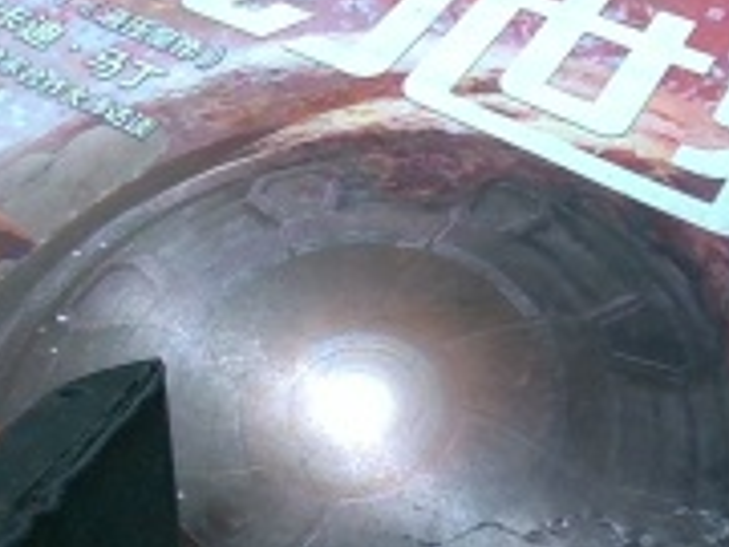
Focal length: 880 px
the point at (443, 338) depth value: 0.113 m.
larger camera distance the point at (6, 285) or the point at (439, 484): The point at (6, 285).
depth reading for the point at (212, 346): 0.115 m.
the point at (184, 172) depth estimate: 0.133 m.
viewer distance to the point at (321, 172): 0.131 m.
